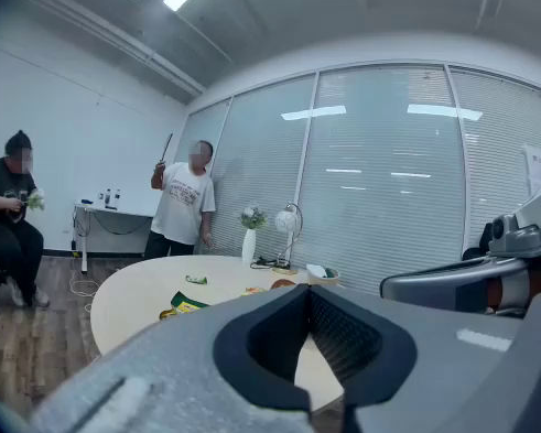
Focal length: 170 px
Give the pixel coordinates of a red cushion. Red cushion not found.
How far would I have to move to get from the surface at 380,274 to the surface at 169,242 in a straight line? 1.692 m.
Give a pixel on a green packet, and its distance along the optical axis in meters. 184,305, 0.439 m
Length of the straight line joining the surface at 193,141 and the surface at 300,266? 2.142 m.
